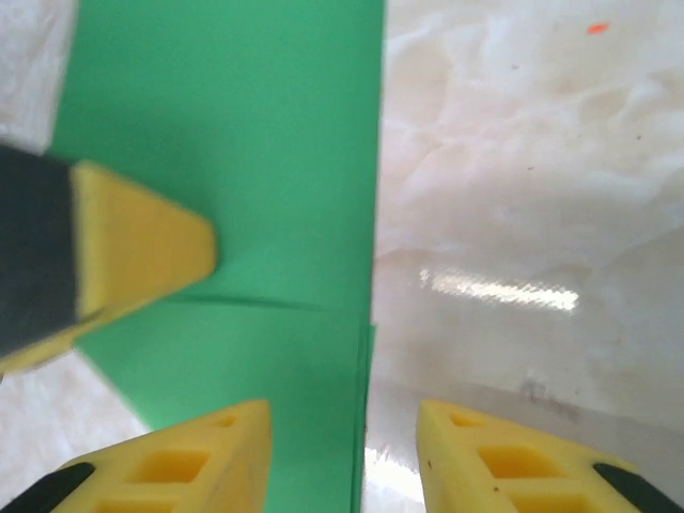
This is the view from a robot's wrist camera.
**Which way should I jog the tool to line it up with the green paper @ [184, 360], left or right?**
Left.

**Suppose you drive the end effector forward by 5.5 in. Would you still come up short of the green paper @ [184, 360]?**
No.

